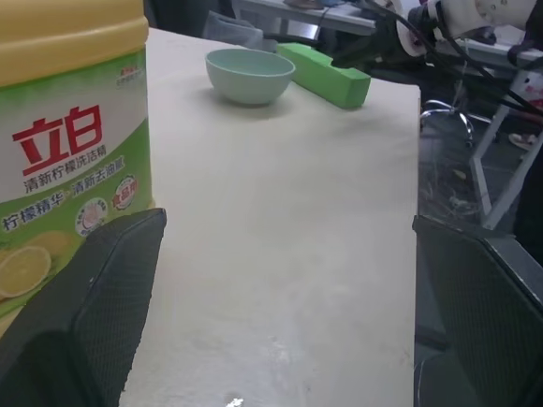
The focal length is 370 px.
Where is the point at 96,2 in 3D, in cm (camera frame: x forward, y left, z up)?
(14.7, 7.1, 8.2)

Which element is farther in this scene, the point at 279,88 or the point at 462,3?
the point at 279,88

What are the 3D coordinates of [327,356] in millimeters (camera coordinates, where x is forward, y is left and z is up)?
(224, -34, -93)

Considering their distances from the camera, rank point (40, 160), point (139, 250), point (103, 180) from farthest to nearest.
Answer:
point (103, 180) > point (40, 160) > point (139, 250)

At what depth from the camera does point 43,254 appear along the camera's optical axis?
0.16 meters

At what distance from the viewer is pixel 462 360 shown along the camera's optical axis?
74 mm

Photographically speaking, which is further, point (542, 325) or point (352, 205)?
point (352, 205)

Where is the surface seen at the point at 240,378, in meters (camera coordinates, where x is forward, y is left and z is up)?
(0.204, 0.017, -0.098)

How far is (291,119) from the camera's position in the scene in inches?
19.79

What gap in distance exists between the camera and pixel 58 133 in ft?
0.48

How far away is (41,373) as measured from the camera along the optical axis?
5.7 centimetres

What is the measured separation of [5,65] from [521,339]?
0.16 metres

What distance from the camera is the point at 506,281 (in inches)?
2.68

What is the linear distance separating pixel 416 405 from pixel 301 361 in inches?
2.84

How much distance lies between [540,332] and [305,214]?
0.27m

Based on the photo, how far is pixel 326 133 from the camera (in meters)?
0.48

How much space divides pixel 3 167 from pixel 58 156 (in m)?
0.02

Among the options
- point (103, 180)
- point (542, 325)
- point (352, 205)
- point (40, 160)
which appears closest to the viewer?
point (542, 325)

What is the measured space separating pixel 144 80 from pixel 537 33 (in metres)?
0.40

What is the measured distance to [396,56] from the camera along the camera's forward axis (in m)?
0.47

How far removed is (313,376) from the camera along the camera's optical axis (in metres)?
0.21

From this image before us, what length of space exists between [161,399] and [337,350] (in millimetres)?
106

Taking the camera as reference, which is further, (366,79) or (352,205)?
(366,79)
